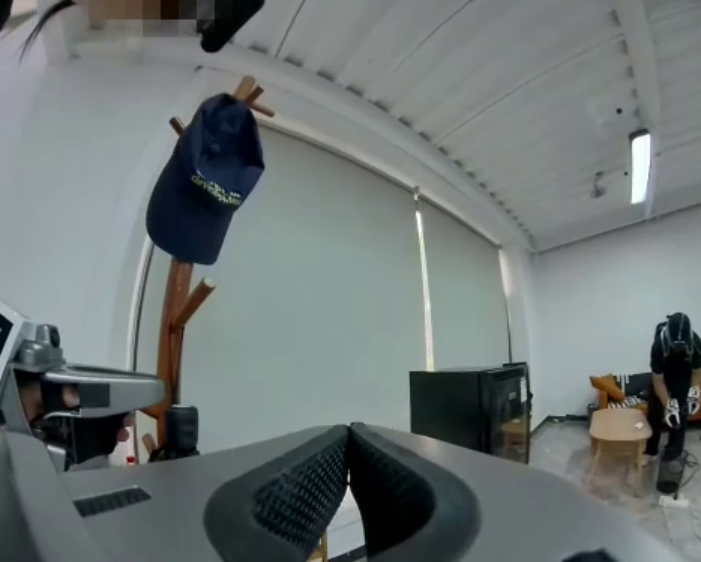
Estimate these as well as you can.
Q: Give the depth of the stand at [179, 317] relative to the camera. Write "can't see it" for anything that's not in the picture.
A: Approximately 0.24 meters.
